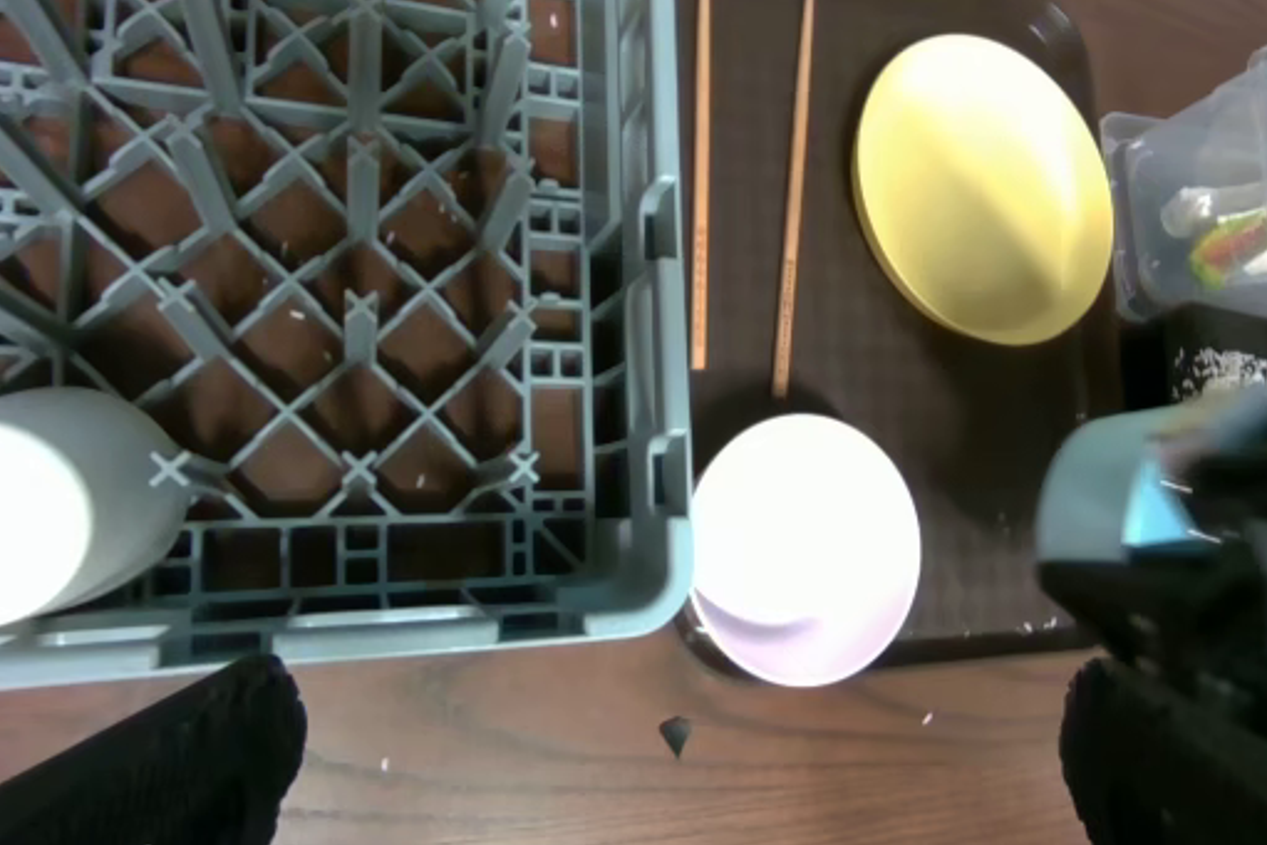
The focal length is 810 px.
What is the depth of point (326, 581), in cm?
31.9
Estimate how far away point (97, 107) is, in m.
0.32
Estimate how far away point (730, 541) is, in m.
0.39
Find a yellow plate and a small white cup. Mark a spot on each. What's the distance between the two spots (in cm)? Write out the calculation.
Yellow plate: at (980, 187), depth ≈ 47.8 cm
Small white cup: at (23, 514), depth ≈ 21.4 cm
Difference across the image ≈ 39.4 cm
Depth difference = 47.8 - 21.4 = 26.4 cm
Total distance = √(difference across the image² + depth difference²) = √(39.4² + 26.4²) = 47.4 cm
